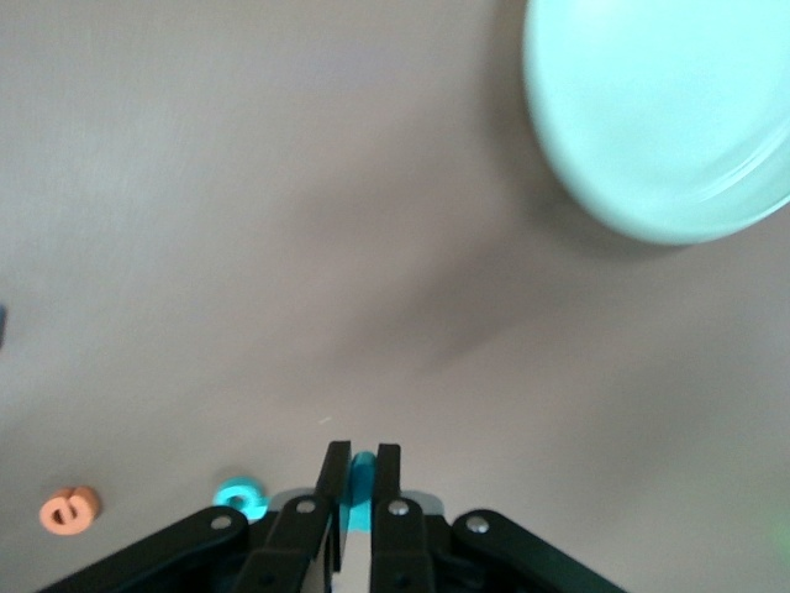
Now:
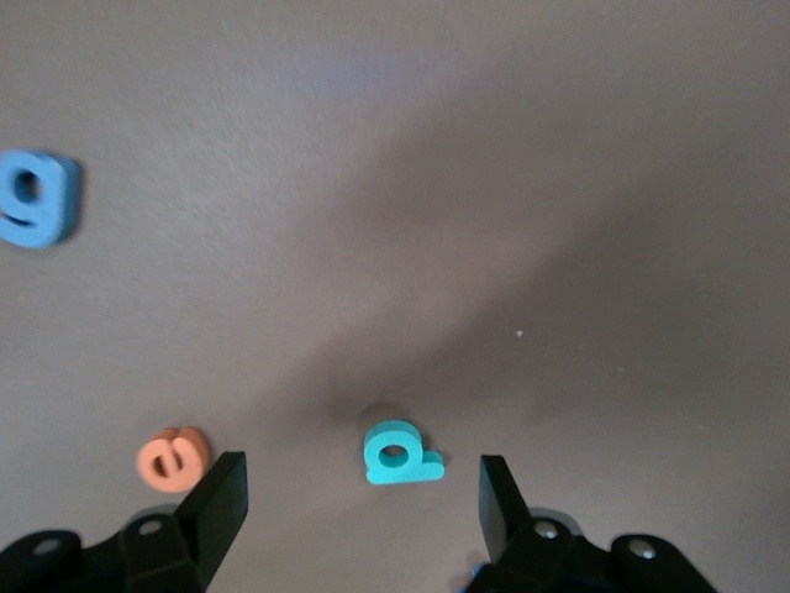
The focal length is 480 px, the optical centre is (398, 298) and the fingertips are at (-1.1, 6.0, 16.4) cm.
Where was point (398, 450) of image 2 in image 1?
[240, 498]
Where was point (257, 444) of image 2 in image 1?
[138, 498]
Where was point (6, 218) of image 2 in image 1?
out of view
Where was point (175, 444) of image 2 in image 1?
[72, 500]
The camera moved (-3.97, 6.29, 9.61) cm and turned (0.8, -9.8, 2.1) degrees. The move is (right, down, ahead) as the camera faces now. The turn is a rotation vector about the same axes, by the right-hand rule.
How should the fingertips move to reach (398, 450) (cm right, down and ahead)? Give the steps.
In image 1: (240, 498)
Lens distortion: small
Without the rotation = (240, 498) rotated by (-0.8, 9.8, -2.1) degrees = (333, 502)
Shift in x = 333 - 398 = -65 px
Pixels from centre = 333 - 398 = -65 px
Depth = (focal length * move right - pixels from centre * move ahead) / shift = (480 * (-3.97) - (-65) * 9.61) / (-65) = (-1905.6 - (-624.65)) / (-65) = -1280.95 / (-65) = 19.7 cm
Right of the camera = (x - centre x) * depth / focal length = (398 - 398) * 19.7 / 480 = 0.0 cm
Down from the camera = (y - centre y) * depth / focal length = (450 - 298) * 19.7 / 480 = 6.2 cm
From the fingertips = (right, down, depth) - fingertips = (0.0, 6.2, 19.7) - (-1.1, 6.0, 16.4) = (1.1, 0.2, 3.3) cm
Between the fingers? no
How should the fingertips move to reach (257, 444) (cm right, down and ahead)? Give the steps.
In image 1: (138, 498)
Lens distortion: small
Without the rotation = (138, 498) rotated by (-0.8, 9.8, -2.1) degrees = (242, 499)
Shift in y = 499 - 444 = 55 px
Pixels from centre = 499 - 298 = 201 px
Depth = (focal length * move down - pixels from centre * move ahead) / shift = (480 * 6.29 - 201 * 9.61) / 55 = (3019.2 - 1931.61) / 55 = 1087.59 / 55 = 19.8 cm
Right of the camera = (x - centre x) * depth / focal length = (257 - 398) * 19.8 / 480 = -5.8 cm
Down from the camera = (y - centre y) * depth / focal length = (444 - 298) * 19.8 / 480 = 6.0 cm
From the fingertips = (right, down, depth) - fingertips = (-5.8, 6.0, 19.8) - (-1.1, 6.0, 16.4) = (-4.7, 0.0, 3.4) cm
Between the fingers? no
